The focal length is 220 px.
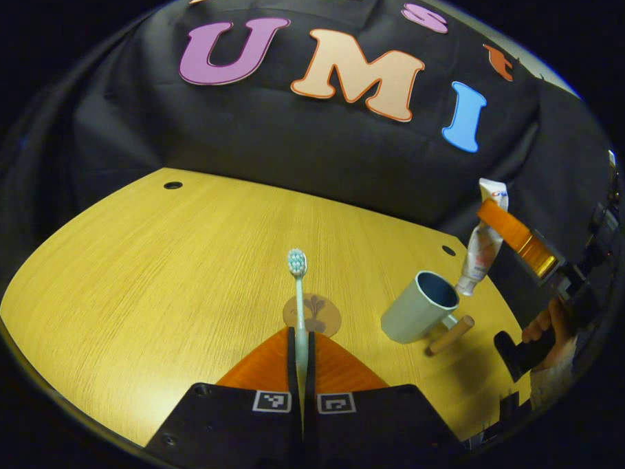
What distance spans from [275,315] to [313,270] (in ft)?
0.404

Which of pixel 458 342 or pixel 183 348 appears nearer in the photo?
pixel 183 348

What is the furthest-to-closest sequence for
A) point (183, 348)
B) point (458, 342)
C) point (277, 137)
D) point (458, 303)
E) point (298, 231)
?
point (277, 137)
point (298, 231)
point (458, 342)
point (458, 303)
point (183, 348)

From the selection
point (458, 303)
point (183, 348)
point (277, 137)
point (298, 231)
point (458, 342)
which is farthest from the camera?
point (277, 137)

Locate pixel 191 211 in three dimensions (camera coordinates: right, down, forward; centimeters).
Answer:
(-25.4, -5.8, 41.2)

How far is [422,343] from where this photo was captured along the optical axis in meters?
0.261

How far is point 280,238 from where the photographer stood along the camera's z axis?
16.48 inches

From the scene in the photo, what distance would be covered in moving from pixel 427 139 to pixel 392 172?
17.2 cm

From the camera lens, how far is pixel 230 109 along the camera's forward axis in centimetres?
46.7

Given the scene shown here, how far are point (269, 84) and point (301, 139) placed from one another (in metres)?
0.204

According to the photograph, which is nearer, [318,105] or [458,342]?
[458,342]

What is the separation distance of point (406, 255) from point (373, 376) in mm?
462

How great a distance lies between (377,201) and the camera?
26.34 inches

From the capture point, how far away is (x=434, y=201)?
2.183ft

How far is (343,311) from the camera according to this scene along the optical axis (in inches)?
11.42

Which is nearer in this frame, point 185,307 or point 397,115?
point 185,307

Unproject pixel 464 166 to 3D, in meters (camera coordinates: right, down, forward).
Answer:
(0.519, -0.270, 0.586)

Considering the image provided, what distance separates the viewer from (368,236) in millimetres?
531

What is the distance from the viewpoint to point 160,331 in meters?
0.181

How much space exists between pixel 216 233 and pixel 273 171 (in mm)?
302

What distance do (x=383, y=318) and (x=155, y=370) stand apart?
300mm

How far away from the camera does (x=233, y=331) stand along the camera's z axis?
0.218m

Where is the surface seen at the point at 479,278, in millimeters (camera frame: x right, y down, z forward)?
(190, 53, 192)
